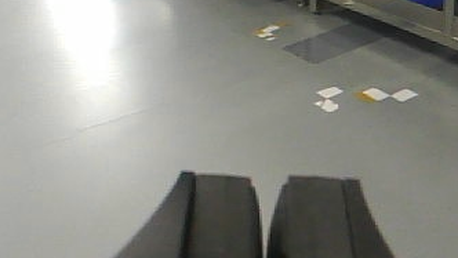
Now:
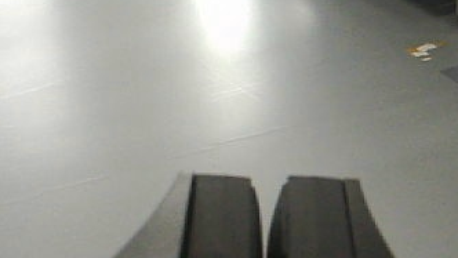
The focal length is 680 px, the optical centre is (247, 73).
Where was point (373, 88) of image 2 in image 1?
[223, 68]
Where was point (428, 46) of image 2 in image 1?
[271, 27]
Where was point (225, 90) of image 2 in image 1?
[85, 83]
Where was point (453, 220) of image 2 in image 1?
[295, 169]
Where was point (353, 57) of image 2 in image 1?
[205, 42]
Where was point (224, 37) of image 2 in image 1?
[80, 35]
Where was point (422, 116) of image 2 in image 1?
[268, 87]
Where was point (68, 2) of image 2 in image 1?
out of view
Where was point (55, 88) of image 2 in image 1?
out of view
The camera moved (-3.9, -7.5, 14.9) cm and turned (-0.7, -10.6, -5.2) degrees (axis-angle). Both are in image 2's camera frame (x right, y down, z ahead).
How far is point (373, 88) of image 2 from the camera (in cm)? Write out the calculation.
Match in image 1: (223, 68)
Lens distortion: small
With the camera's turn undone = (223, 68) rotated by (0.7, 10.6, 5.2) degrees = (350, 63)
Disparity in y = 63 − 88 = -25 px
Pixels from centre = 63 − 73 = -10 px
Depth = (focal length × move down − pixels from centre × move ahead) / disparity = (680 × (-7.5) − (-10) × 14.9) / (-25) = (-5100 − (-149)) / (-25) = -4951 / (-25) = 198.0 cm
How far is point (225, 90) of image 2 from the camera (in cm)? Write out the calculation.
Match in image 1: (85, 83)
Lens distortion: small
With the camera's turn undone = (85, 83) rotated by (0.7, 10.6, 5.2) degrees = (214, 66)
Disparity in y = 66 − 90 = -24 px
Pixels from centre = 66 − 73 = -7 px
Depth = (focal length × move down − pixels from centre × move ahead) / disparity = (680 × (-7.5) − (-7) × 14.9) / (-24) = (-5100 − (-104.3)) / (-24) = -4995.7 / (-24) = 208.2 cm
